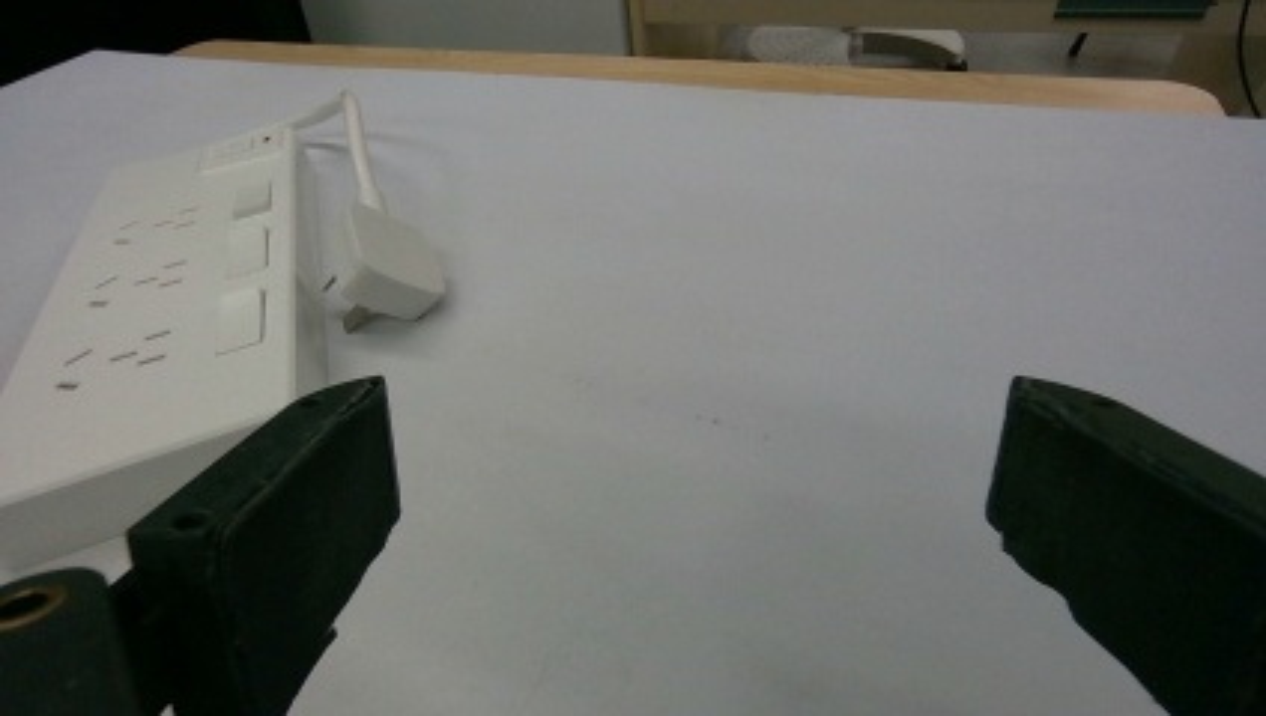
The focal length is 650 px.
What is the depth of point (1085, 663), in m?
0.133
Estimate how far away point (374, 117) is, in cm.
37.9
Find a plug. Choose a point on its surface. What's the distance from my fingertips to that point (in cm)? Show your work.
Where the fingertips would meet: at (682, 407), depth ≈ 11.2 cm
Plug: at (392, 278), depth ≈ 21.6 cm
Forward = object depth − fingertip depth = 21.6 − 11.2 = 10.4 cm
Right of the fingertips ≈ -8.8 cm
Down from the fingertips ≈ -3.5 cm
Distance = √(forward² + right² + down²) = √(10.4² + (-8.8)² + (-3.5)²) = 14.1 cm
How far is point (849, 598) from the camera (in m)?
0.148
